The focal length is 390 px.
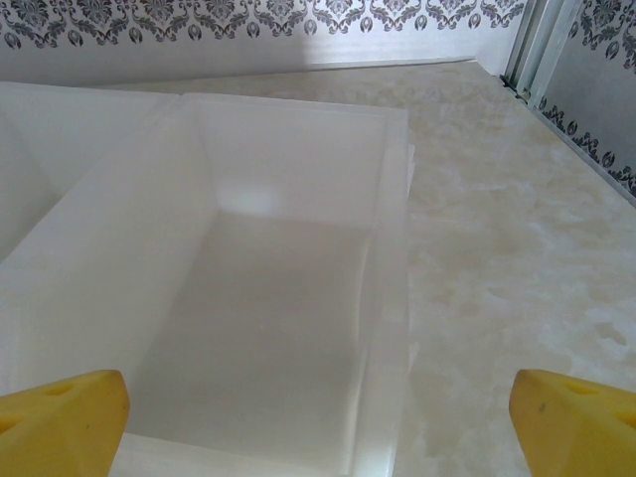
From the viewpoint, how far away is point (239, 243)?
0.241 m

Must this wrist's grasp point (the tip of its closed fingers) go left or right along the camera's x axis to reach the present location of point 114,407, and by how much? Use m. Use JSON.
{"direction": "left", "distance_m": 0.047}

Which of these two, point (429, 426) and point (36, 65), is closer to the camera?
point (429, 426)

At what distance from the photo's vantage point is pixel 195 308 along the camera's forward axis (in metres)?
0.208

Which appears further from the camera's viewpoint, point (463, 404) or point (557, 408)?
point (463, 404)

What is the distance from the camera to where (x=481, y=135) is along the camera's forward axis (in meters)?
0.331

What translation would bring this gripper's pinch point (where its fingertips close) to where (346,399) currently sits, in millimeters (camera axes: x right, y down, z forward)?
(12, 34, 79)

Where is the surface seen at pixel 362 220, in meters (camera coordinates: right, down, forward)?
(0.028, -0.014, 0.246)

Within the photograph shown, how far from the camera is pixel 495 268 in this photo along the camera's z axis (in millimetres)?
226

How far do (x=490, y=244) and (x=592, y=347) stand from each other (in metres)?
0.076

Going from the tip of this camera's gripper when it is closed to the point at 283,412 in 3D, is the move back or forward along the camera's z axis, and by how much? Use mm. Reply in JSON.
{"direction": "forward", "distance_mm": 76}

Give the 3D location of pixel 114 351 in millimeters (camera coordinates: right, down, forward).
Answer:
(-86, 46, 165)

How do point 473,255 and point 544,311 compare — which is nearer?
point 544,311

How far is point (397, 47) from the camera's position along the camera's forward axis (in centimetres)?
43.2

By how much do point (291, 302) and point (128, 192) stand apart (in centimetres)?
9.6

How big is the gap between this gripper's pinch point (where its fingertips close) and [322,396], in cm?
8.7

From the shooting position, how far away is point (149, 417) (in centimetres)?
16.7

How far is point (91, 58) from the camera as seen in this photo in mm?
402

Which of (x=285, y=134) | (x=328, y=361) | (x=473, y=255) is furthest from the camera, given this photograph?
(x=473, y=255)

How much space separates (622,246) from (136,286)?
0.277 metres

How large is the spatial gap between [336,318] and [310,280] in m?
0.028

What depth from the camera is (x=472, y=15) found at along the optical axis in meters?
0.416

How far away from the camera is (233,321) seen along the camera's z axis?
0.202 metres

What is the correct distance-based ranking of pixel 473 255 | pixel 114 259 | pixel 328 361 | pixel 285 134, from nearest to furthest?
pixel 114 259 → pixel 328 361 → pixel 285 134 → pixel 473 255

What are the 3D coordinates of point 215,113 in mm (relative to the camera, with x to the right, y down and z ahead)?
(-54, -68, 206)

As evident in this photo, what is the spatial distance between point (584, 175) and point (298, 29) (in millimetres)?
304

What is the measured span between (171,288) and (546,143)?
12.20 inches
